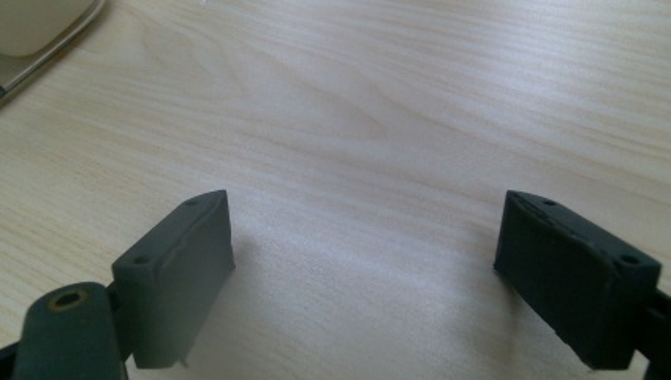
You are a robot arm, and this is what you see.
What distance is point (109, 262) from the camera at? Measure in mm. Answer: 103 millimetres, roughly.
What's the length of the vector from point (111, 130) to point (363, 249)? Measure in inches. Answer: approx 4.0 inches
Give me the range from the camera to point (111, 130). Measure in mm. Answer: Looks like 126 millimetres.
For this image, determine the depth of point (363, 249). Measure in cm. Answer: 10.5 centimetres.
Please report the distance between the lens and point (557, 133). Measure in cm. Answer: Approximately 12.7 centimetres.
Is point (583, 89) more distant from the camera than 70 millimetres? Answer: yes
